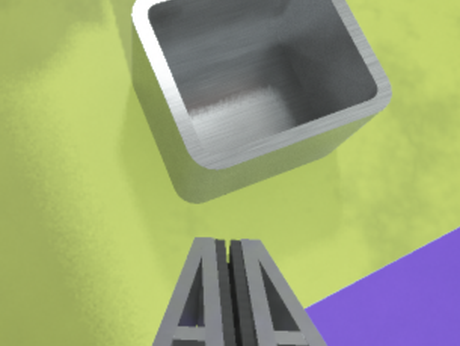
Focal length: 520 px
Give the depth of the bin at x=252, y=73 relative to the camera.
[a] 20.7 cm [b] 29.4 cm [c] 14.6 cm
[b]
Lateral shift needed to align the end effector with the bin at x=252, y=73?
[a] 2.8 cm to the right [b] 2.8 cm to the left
[a]
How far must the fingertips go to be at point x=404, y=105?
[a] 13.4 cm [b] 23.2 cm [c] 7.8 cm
[b]
